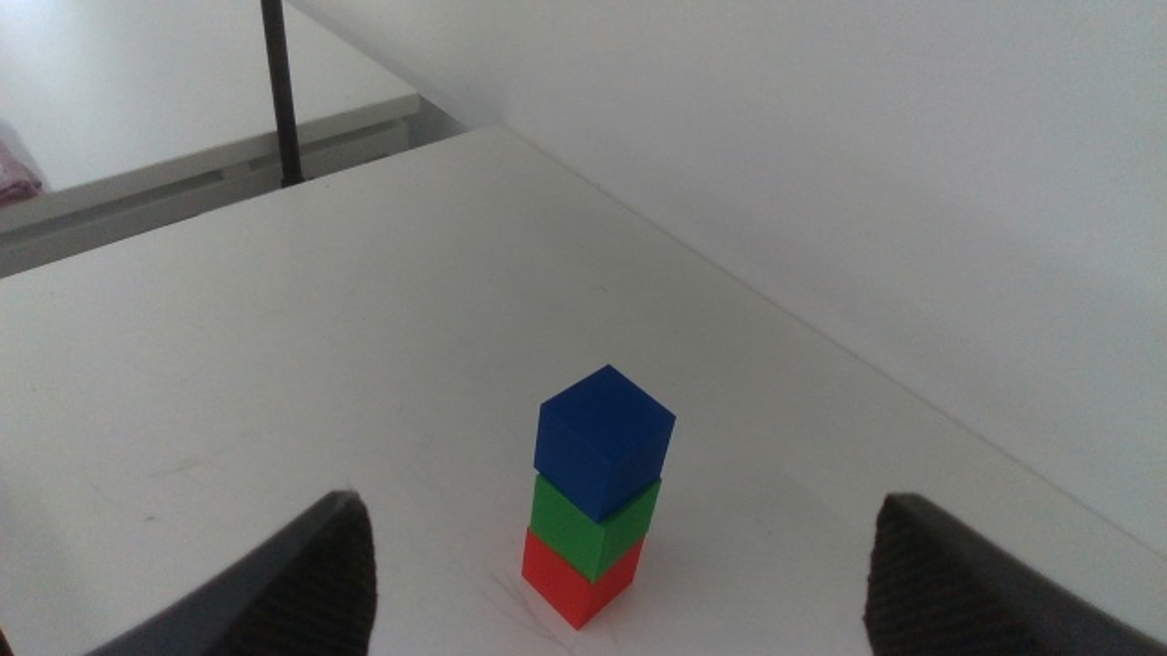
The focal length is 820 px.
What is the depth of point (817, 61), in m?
0.63
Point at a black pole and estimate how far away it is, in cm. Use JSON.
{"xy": [274, 66], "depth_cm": 77.0}
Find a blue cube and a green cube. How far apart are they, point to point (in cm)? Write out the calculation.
Blue cube: at (606, 425), depth ~ 40.8 cm
Green cube: at (589, 543), depth ~ 44.3 cm
Gap in the image plane ~ 6.8 cm
Depth gap = 44.3 - 40.8 = 3.5 cm
Straight-line distance = sqrt(gap in the image plane**2 + depth gap**2) = sqrt(6.8**2 + 3.5**2) = 7.6 cm
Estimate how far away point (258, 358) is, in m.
0.62
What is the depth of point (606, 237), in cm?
79.4
